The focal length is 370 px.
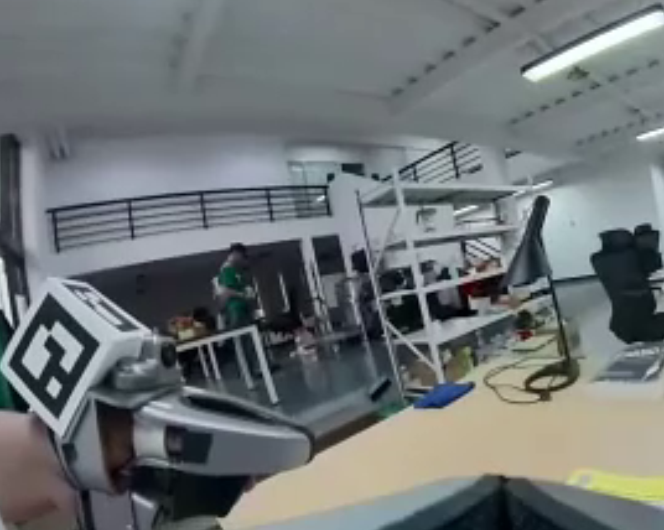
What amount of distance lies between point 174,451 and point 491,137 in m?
4.88

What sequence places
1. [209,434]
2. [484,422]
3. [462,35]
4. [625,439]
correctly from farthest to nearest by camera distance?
[462,35] > [484,422] > [625,439] > [209,434]

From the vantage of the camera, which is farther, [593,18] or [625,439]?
[593,18]

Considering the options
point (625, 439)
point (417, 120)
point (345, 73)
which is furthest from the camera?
point (417, 120)

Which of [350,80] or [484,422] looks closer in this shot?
[484,422]

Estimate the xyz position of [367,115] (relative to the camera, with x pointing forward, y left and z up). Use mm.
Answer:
(3558, -274, 1418)

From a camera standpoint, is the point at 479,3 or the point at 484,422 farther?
the point at 479,3

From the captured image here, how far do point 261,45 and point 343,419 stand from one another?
2.76 meters

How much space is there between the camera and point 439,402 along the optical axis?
0.97 metres

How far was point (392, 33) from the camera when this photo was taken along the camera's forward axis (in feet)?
8.55

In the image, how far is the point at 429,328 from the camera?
281.5 centimetres

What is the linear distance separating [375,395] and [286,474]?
2.42 metres

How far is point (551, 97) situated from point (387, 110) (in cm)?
196.8

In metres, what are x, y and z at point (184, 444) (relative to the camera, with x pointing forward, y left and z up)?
(0.219, 0.092, -0.100)

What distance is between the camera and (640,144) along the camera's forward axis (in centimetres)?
383.9

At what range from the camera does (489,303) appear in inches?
138.87

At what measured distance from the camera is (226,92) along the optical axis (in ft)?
9.85

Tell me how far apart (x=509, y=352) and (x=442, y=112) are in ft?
9.00

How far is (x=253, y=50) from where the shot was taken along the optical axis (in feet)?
8.92

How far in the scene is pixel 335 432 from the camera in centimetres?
267.4

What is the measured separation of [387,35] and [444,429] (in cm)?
276.3

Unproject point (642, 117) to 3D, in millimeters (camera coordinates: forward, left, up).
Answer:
(3860, -4090, 2268)

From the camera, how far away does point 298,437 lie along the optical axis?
233mm
